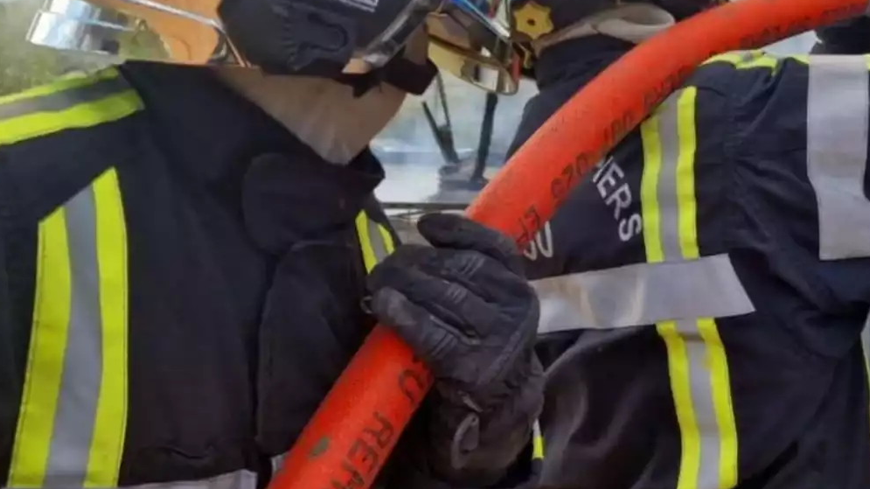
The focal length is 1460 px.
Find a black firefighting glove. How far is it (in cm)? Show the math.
Pixel: (466, 345)
Opposite edges: (442, 215), (492, 484)
Apparent size = √((492 − 442)² + (484 − 215)²) = 274 px
Physical size ≈ 15.2 cm
Distance from the camera = focal length × physical size / apparent size = 1460 × 15.2 / 274 = 81.0 cm
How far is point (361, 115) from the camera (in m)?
0.857
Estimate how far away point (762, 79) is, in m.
1.134
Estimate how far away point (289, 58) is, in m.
0.800
